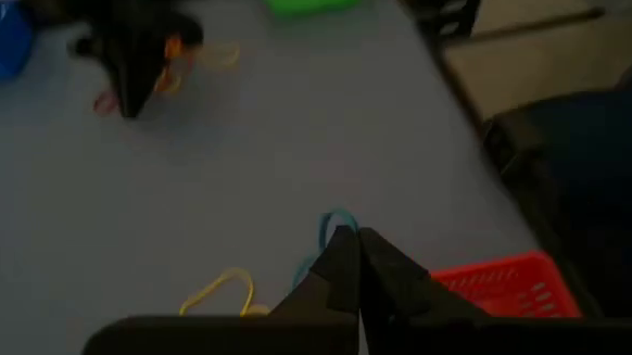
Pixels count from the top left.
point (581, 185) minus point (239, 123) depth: 12 cm.
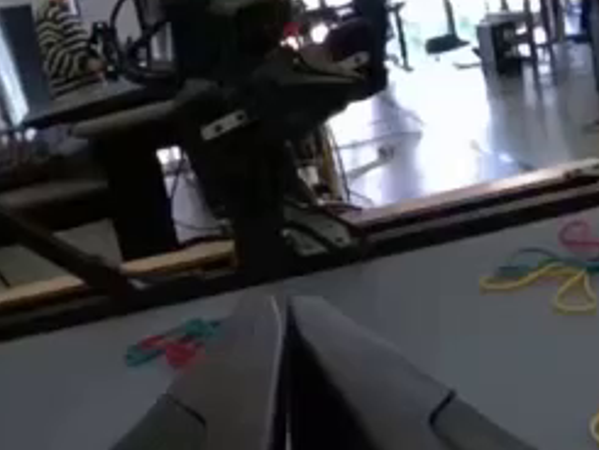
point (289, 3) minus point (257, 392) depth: 53 cm.
